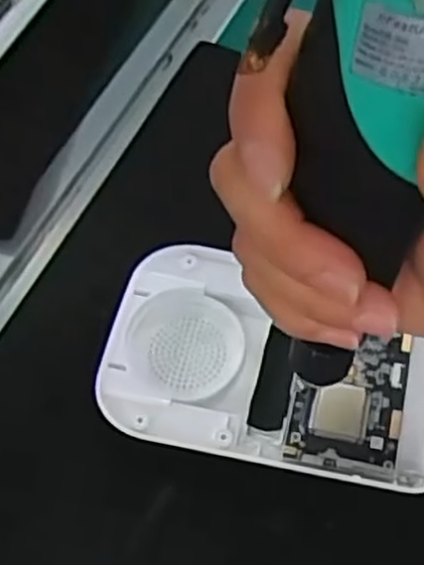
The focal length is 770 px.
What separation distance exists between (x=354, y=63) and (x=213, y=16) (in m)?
0.351

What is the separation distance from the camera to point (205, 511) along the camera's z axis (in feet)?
1.037

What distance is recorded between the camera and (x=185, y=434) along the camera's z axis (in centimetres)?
32.5

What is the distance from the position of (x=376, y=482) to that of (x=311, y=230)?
153mm

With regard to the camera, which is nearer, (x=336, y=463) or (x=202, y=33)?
(x=336, y=463)

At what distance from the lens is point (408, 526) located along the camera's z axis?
31.2cm

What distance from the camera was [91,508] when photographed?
0.314 meters

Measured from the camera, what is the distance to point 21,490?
1.043 ft

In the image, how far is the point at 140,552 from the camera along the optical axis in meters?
0.309

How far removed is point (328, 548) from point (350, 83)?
0.215 m

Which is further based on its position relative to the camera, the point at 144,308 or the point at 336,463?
the point at 144,308

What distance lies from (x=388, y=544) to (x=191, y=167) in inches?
11.05

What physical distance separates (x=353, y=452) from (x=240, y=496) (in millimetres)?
51

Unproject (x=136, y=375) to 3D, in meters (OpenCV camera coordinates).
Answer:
(-0.032, 0.041, 0.340)

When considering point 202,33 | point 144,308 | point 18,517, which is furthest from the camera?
point 202,33

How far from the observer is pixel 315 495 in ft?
1.047

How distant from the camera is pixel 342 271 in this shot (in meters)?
0.197

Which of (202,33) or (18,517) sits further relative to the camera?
(202,33)

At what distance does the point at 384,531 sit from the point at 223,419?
82mm

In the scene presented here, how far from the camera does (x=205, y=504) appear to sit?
0.317 m

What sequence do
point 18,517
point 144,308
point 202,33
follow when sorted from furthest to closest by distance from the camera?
point 202,33
point 144,308
point 18,517

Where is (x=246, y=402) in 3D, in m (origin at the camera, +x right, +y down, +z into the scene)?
(0.016, 0.052, 0.333)

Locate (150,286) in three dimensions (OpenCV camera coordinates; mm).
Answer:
(-27, 2, 359)
